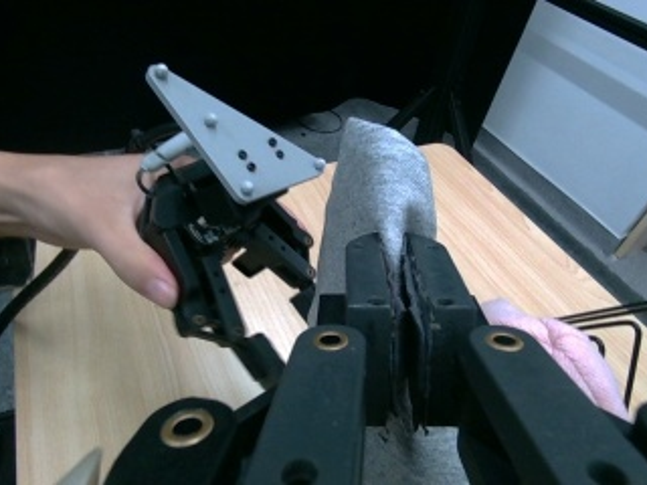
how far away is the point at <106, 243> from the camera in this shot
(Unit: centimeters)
roughly 24.3 centimeters
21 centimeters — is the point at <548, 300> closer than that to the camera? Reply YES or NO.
NO
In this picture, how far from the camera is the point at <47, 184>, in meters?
roughly 0.257 meters
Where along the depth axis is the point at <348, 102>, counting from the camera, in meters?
roughly 1.779 meters
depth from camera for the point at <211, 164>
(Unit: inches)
roughly 7.6 inches
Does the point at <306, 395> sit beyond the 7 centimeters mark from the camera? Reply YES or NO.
NO
